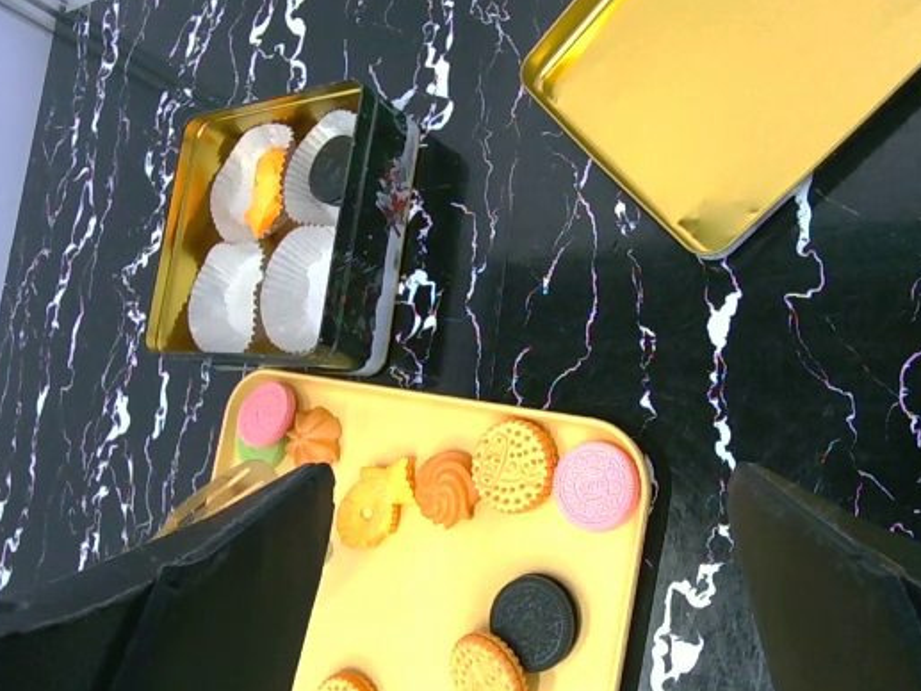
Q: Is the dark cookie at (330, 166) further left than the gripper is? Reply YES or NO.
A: YES
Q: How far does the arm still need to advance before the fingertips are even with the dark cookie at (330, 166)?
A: Estimated 0.320 m.
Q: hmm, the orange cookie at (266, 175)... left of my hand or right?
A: The answer is left.
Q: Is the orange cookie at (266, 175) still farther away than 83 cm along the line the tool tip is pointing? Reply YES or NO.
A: NO
